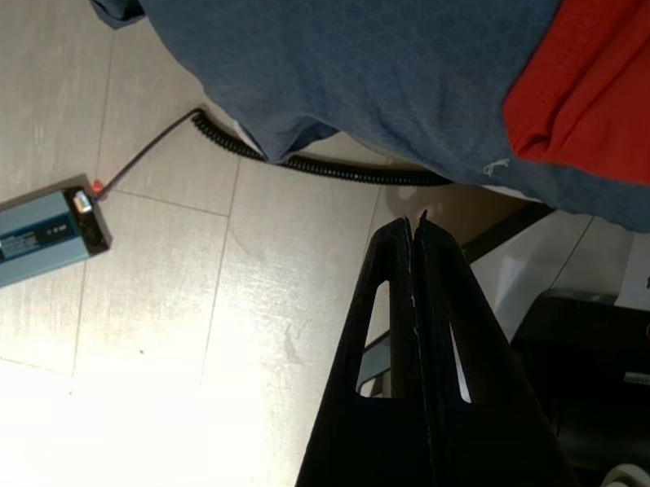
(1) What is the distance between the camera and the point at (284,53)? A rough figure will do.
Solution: Approximately 23 centimeters.
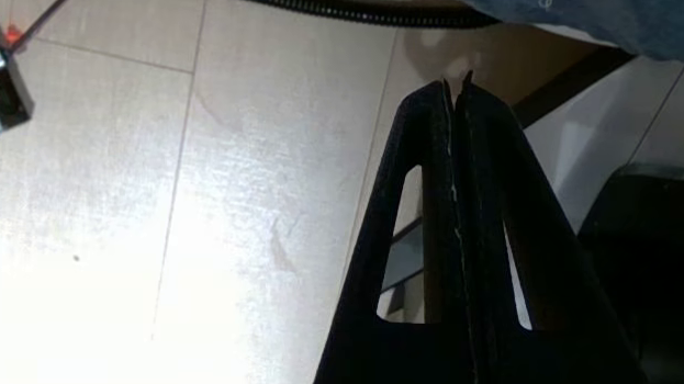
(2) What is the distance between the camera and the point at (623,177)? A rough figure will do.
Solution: Approximately 49 centimeters.
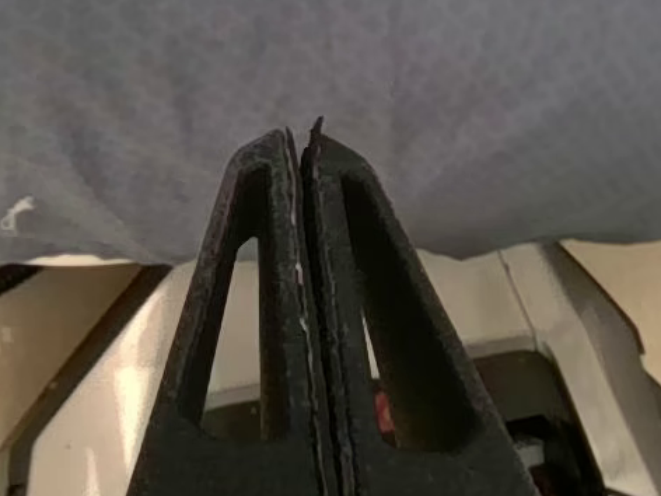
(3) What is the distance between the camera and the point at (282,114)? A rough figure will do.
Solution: Approximately 24 centimeters.
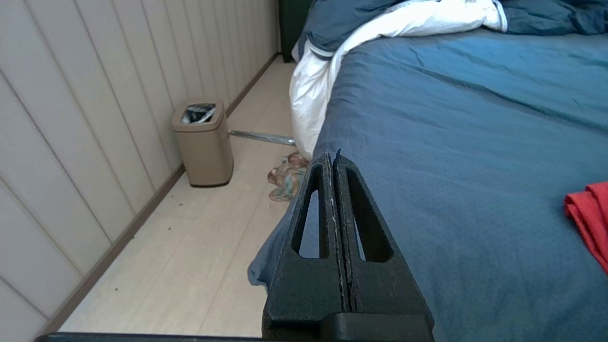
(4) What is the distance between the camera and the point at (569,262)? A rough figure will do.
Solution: Approximately 32 centimeters.
